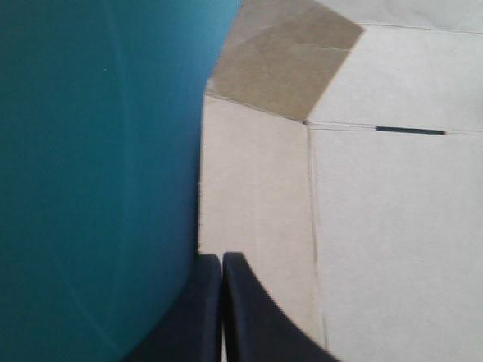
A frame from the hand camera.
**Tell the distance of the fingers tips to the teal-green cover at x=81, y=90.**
Roughly 26.0 cm.

